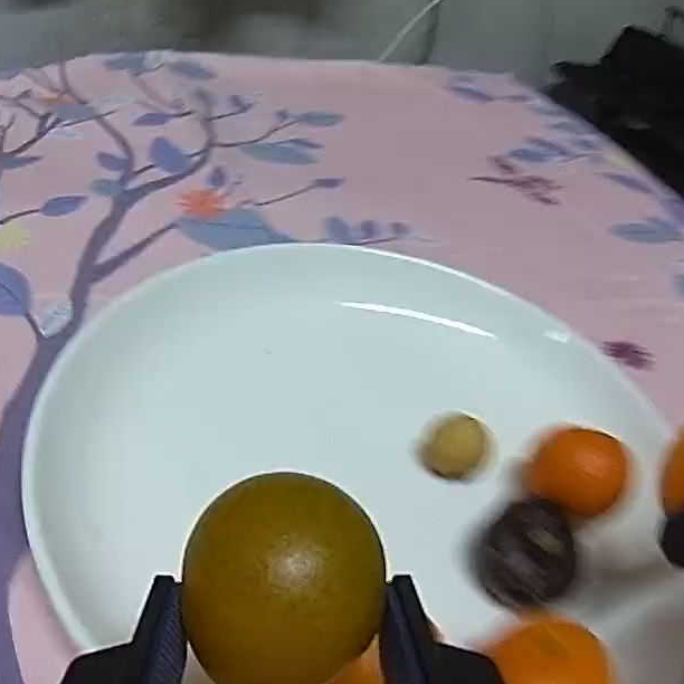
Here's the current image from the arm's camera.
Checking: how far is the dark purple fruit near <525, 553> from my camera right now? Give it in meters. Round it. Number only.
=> 0.22
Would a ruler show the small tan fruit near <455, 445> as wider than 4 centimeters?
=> no
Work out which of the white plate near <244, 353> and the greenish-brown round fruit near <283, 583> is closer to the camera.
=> greenish-brown round fruit
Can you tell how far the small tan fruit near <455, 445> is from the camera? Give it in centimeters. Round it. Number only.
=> 26
